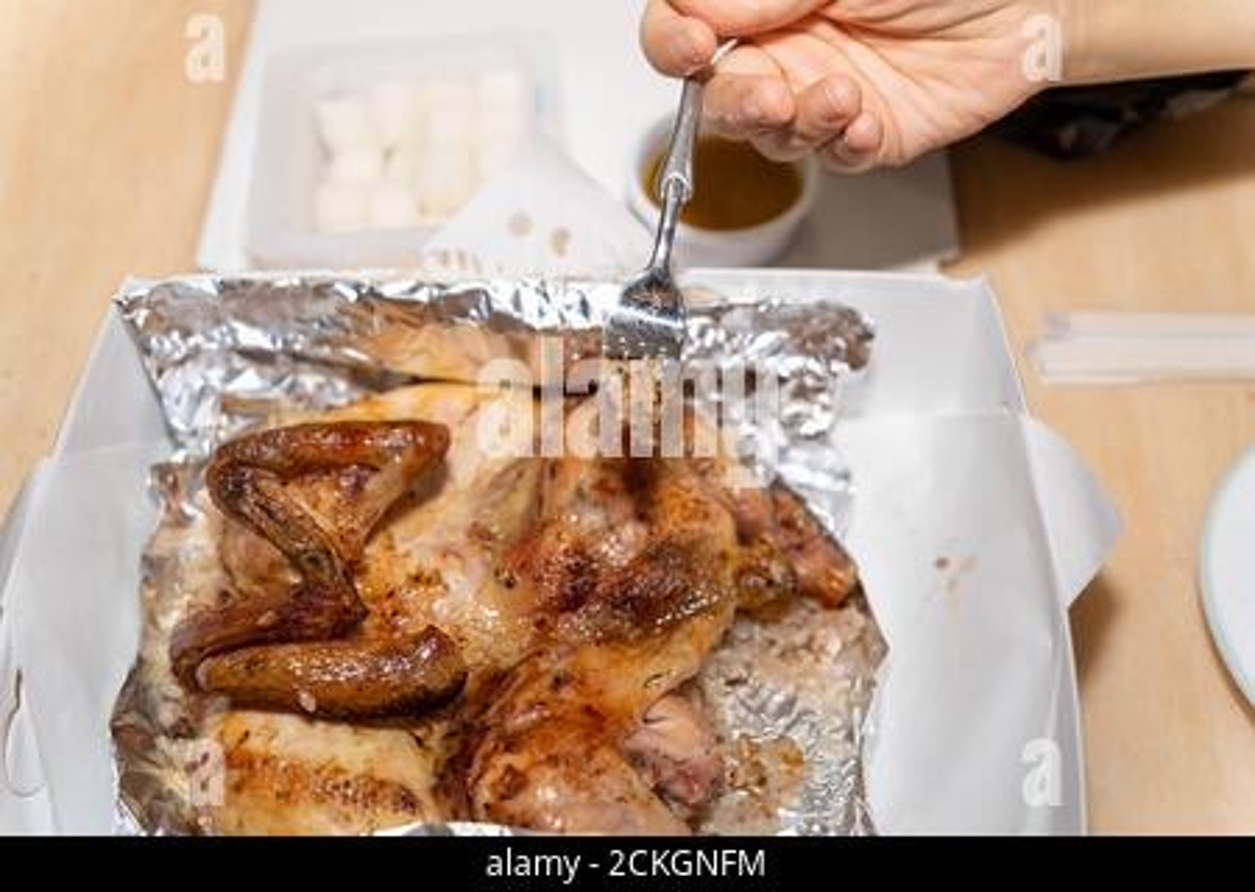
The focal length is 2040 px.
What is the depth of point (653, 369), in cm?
73.0
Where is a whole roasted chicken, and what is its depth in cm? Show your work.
Position in the image: (469, 620)
Endpoints: (168, 642), (843, 597)
Size in pixels = sqrt((843 - 168)^2 + (642 - 597)^2) = 676 px
Physical size ≈ 22.7 cm
Depth = focal length * physical size / size in pixels = 2040 * 22.7 / 676 = 68.5 cm
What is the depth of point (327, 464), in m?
0.705
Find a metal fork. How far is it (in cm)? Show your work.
Position in the image: (656, 282)
Endpoints: (637, 358), (698, 76)
Size in pixels = sqrt((698 - 637)^2 + (358 - 76)^2) = 289 px
Physical size ≈ 10.3 cm
Depth = focal length * physical size / size in pixels = 2040 * 10.3 / 289 = 72.7 cm
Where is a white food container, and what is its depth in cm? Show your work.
Position in the image: (341, 115)
Endpoints: (249, 218), (536, 43)
Size in pixels = sqrt((536 - 249)^2 + (218 - 43)^2) = 336 px
Physical size ≈ 14.3 cm
Depth = focal length * physical size / size in pixels = 2040 * 14.3 / 336 = 86.8 cm
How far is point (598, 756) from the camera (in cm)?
65.3
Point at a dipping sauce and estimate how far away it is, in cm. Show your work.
Position in the image: (732, 185)
Endpoints: (642, 177), (801, 193)
Size in pixels = sqrt((801 - 642)^2 + (193 - 177)^2) = 160 px
Physical size ≈ 6.5 cm
Depth = focal length * physical size / size in pixels = 2040 * 6.5 / 160 = 82.9 cm
